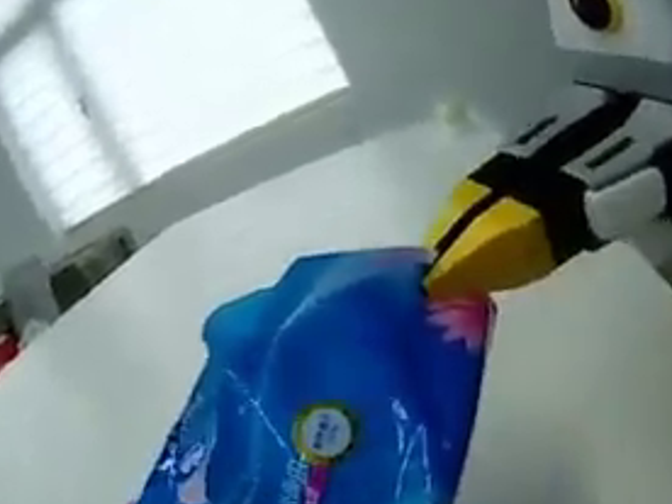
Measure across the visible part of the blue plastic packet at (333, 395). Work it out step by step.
Real size ≈ 9.0 cm
Opposite edges: (205, 368), (471, 425)
Size in the image = √((471 − 205)² + (425 − 368)²) = 272 px
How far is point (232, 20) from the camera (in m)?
1.892
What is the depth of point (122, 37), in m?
2.007
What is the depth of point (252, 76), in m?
1.999
